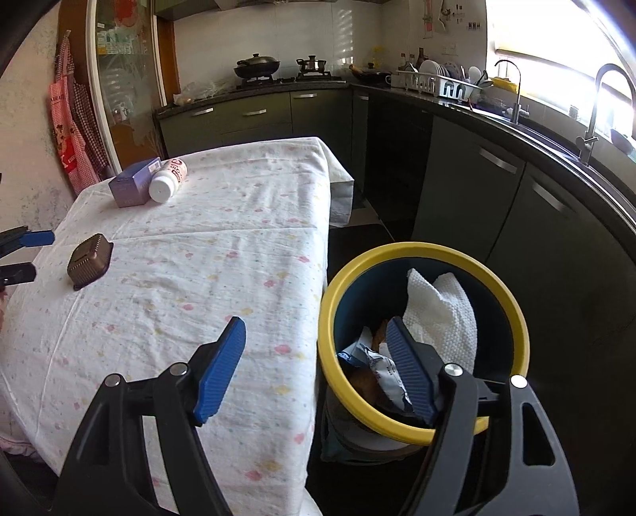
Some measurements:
* **measured depth of the bin located at x=513, y=302:** 21cm
* **viewer distance to point x=215, y=127:** 130cm
* **the white paper towel observed depth:** 24cm
